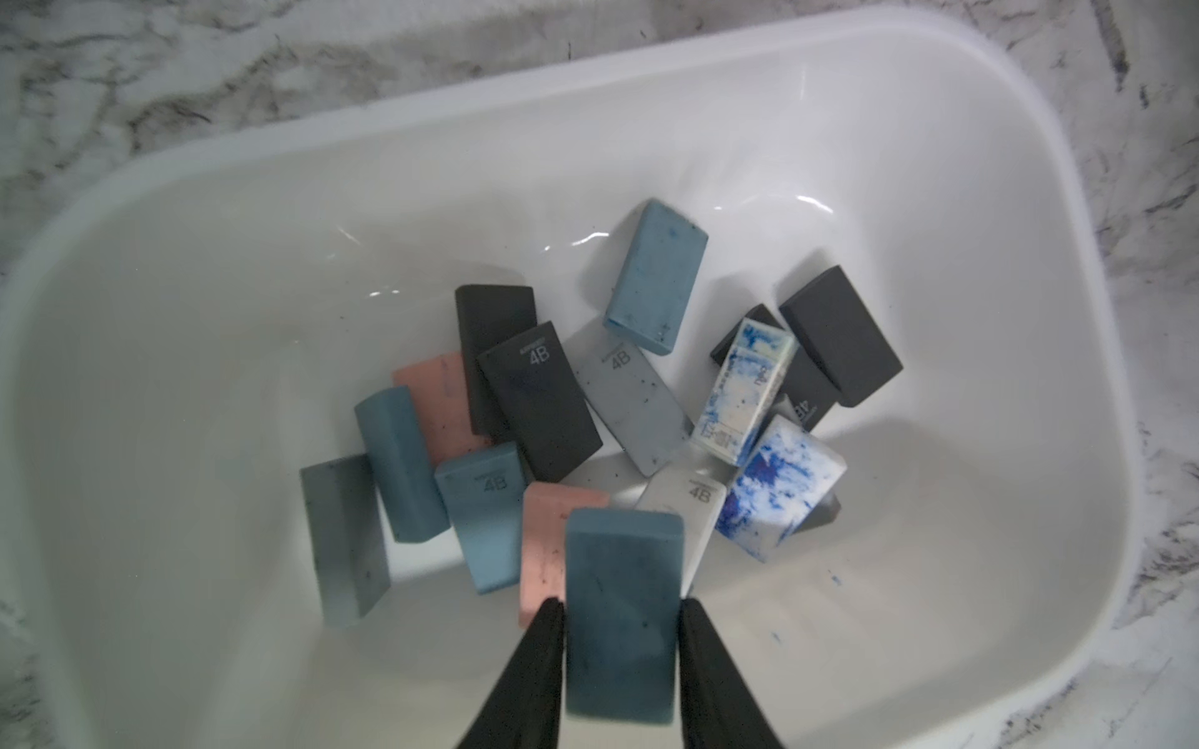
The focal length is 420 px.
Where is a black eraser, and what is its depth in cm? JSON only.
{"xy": [830, 321], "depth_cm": 14.7}
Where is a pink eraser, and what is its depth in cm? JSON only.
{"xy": [551, 500], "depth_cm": 12.2}
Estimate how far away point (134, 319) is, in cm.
8.8
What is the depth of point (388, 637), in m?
0.14
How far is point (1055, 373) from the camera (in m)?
0.12
